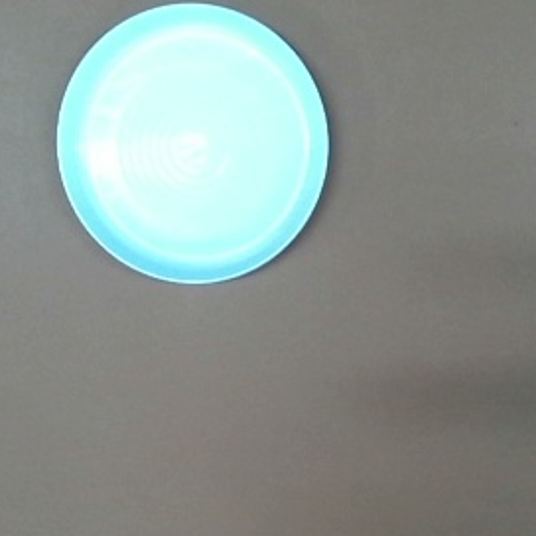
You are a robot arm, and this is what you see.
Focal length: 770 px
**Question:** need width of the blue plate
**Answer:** 184 mm

